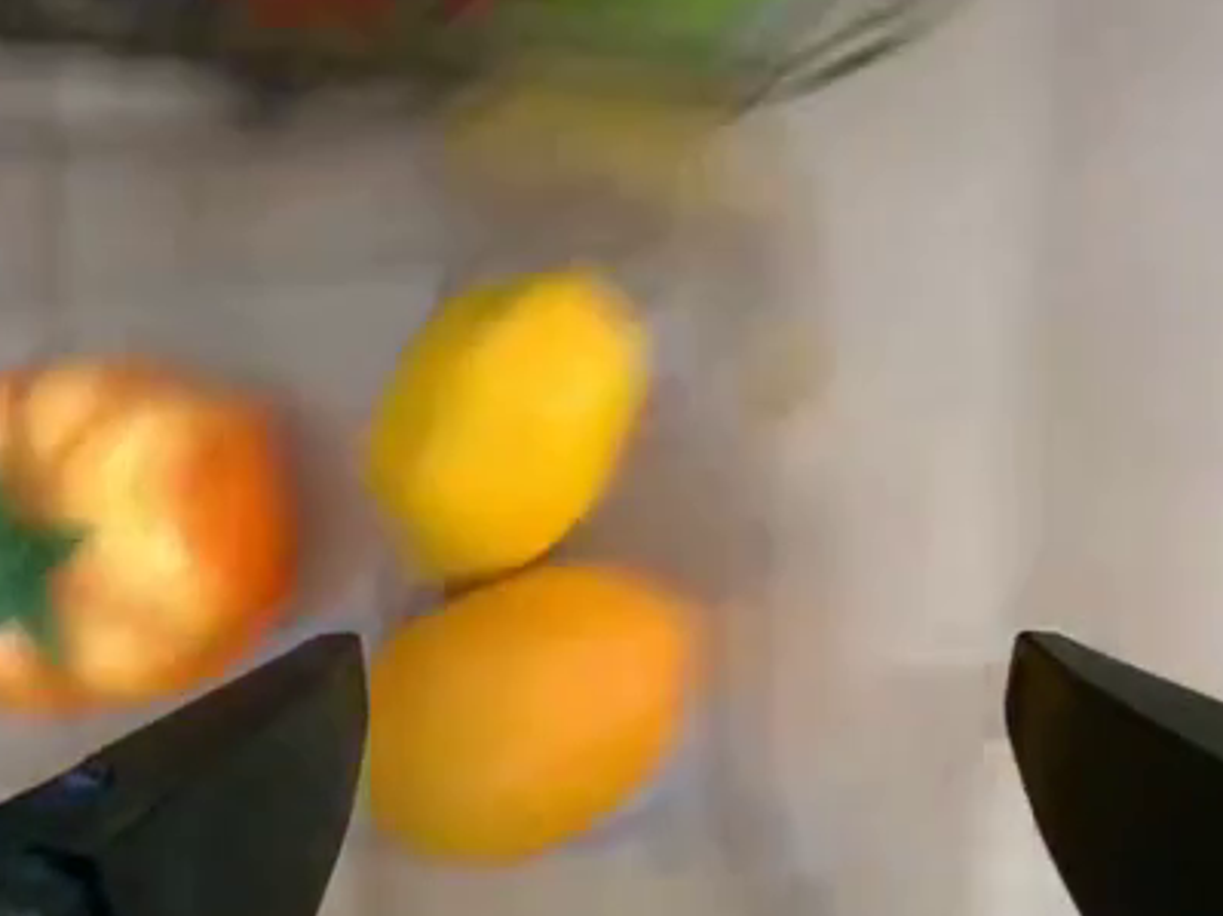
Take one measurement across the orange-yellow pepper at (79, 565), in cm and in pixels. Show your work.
Real span ≈ 7.1 cm
Opposite edges: (79, 363), (79, 709)
Apparent span = 709 − 363 = 346 px
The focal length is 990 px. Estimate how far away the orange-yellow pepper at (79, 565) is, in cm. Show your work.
Distance = focal length × real span / apparent span = 990 × 7.1 / 346 = 20.3 cm
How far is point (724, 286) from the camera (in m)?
0.24
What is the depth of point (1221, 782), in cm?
7.5
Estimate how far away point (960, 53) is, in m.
0.23
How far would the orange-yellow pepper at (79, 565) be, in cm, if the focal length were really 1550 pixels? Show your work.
Distance = focal length × real span / apparent span = 1550 × 7.1 / 346 = 31.8 cm
